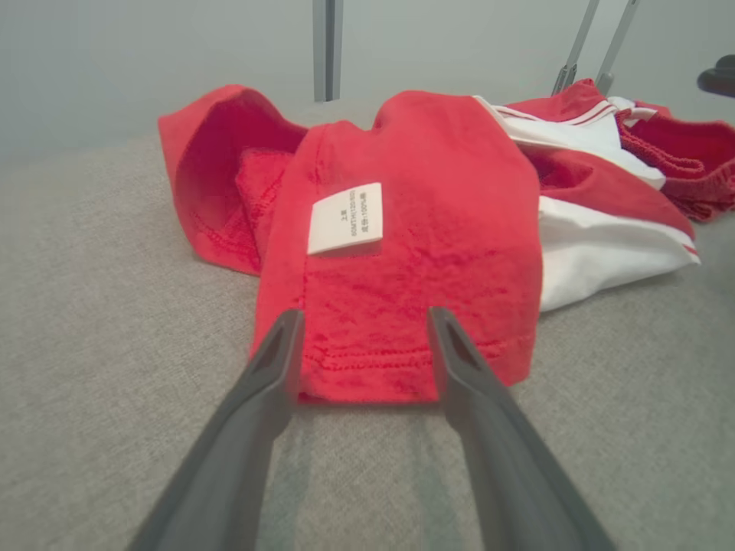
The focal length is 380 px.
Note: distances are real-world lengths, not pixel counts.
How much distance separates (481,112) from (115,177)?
228mm

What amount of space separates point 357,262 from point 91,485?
10.7 centimetres

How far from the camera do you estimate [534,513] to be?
2.24 inches

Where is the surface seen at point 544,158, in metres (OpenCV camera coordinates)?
(0.096, -0.064, 0.202)

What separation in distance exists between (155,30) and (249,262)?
19.12 inches

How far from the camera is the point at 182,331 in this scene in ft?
0.493

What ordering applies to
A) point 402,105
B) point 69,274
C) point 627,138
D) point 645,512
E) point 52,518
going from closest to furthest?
point 52,518 → point 645,512 → point 69,274 → point 402,105 → point 627,138

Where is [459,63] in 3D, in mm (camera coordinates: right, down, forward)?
(222, -512, 894)

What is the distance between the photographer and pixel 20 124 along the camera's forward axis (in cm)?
44.0

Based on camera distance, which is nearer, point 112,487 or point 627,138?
point 112,487

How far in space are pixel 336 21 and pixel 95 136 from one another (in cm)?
42.1

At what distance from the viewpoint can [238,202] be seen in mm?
186

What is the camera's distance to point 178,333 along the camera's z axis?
14.9cm

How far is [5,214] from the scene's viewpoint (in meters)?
0.202

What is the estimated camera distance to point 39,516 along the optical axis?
10.1 centimetres

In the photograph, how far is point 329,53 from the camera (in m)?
0.659

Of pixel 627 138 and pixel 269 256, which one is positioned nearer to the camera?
pixel 269 256

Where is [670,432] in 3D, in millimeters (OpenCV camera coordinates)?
(125, 65, 152)

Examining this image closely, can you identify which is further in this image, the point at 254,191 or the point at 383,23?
the point at 383,23

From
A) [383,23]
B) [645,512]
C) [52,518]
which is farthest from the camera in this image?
[383,23]

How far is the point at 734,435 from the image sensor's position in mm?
159

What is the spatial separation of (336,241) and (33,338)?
0.122m

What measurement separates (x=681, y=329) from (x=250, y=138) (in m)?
0.243
